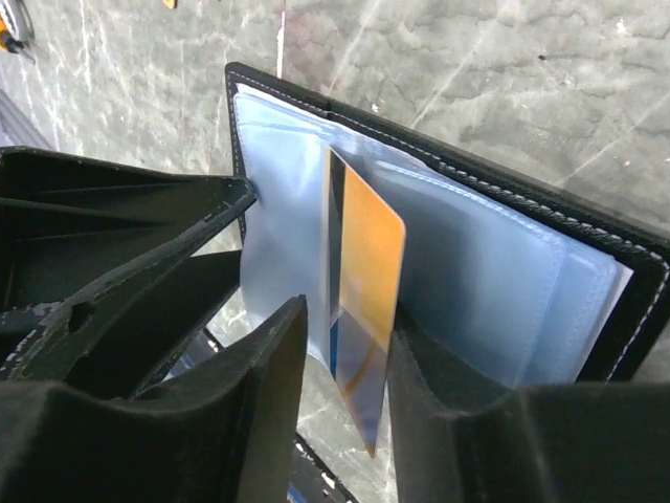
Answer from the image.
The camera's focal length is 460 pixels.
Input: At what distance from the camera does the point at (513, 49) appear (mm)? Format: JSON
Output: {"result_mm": 93}
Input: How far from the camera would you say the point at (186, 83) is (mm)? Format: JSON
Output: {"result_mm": 204}
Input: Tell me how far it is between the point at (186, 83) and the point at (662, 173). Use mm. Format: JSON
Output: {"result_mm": 186}
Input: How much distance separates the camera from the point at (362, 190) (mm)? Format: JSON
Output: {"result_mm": 119}
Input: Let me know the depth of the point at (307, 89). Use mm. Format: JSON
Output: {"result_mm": 145}
